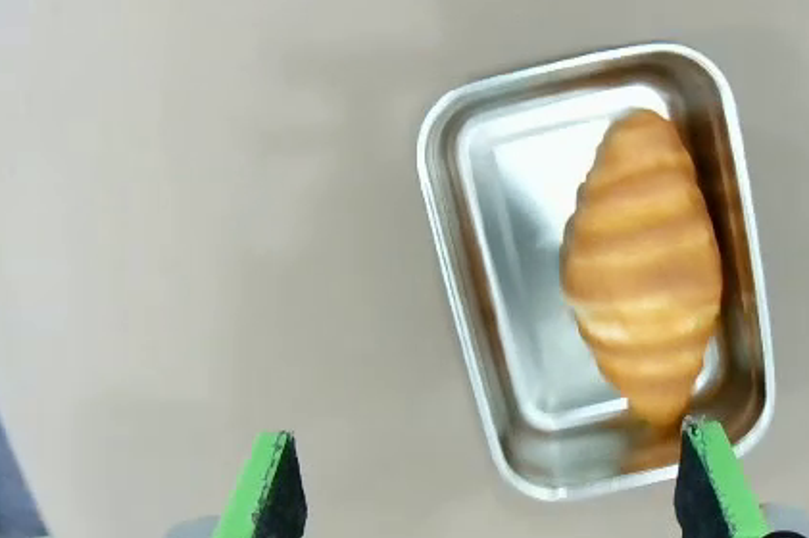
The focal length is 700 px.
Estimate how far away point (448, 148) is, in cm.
31.9
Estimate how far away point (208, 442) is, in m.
0.367
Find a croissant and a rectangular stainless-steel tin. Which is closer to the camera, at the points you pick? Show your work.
Croissant: pixel (640, 252), depth ~ 28.6 cm
Rectangular stainless-steel tin: pixel (512, 139), depth ~ 31.8 cm
Comparison: 28.6 < 31.8
Closer: croissant
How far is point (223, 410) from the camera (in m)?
0.361
